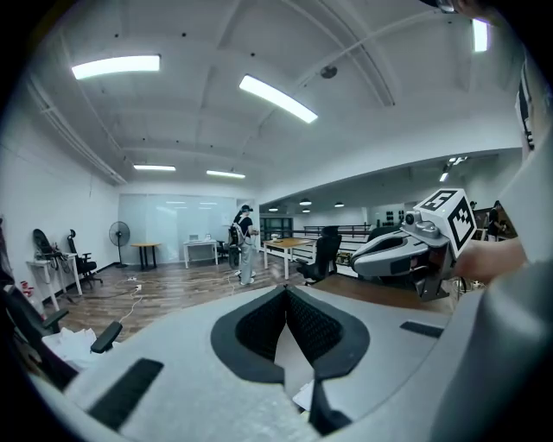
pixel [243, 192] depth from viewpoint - 5.38 meters
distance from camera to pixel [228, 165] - 4.74 meters
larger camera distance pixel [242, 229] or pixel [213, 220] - pixel [213, 220]
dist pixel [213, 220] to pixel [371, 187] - 6.99 meters
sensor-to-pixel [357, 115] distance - 2.15 meters
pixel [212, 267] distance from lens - 3.59 meters
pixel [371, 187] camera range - 5.27 meters
